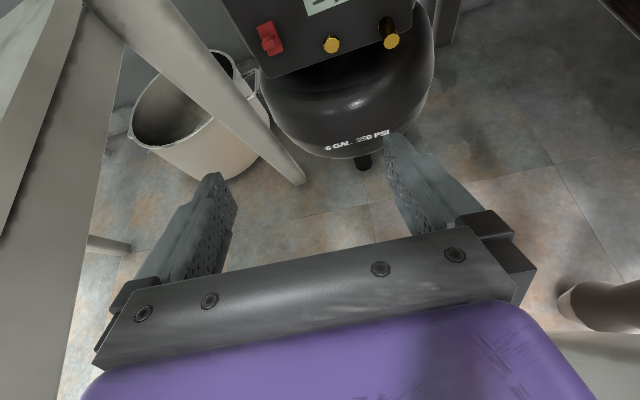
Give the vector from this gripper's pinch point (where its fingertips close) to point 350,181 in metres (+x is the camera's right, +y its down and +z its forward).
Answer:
(0.071, -0.022, 0.363)

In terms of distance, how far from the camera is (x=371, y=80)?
1.093 feet

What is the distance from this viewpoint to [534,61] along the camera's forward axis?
19.64 inches

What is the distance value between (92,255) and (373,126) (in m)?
0.768

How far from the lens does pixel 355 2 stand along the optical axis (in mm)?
250

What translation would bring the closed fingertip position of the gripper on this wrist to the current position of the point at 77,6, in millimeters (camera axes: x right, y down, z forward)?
(-153, -113, 16)

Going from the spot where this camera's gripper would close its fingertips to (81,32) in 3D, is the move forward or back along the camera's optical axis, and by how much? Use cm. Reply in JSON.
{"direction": "forward", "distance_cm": 3.0}

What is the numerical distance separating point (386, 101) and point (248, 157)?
35.6 cm

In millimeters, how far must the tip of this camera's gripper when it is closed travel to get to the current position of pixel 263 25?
199

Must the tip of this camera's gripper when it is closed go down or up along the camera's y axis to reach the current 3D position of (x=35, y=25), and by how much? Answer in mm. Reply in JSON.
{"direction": "up", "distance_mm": 89}

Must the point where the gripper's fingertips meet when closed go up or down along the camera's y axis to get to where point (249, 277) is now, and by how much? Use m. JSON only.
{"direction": "down", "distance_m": 0.036}

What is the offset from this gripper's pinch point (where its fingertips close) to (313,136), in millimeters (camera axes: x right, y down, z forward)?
(-1, -84, 244)

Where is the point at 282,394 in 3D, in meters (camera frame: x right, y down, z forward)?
(-0.007, 0.034, 0.044)

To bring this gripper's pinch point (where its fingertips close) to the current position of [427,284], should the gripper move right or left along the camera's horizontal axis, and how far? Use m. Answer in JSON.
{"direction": "right", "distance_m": 0.032}

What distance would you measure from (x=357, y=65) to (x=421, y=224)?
302 millimetres

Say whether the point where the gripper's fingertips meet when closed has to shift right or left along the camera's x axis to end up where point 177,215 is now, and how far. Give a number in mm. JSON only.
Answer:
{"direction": "left", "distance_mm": 57}

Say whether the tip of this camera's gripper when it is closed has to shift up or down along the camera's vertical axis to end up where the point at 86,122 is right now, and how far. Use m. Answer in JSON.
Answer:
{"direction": "up", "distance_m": 0.033}

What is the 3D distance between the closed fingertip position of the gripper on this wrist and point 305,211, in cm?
36.9

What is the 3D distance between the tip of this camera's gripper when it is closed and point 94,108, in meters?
0.150

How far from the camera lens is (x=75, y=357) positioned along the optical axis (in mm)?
546
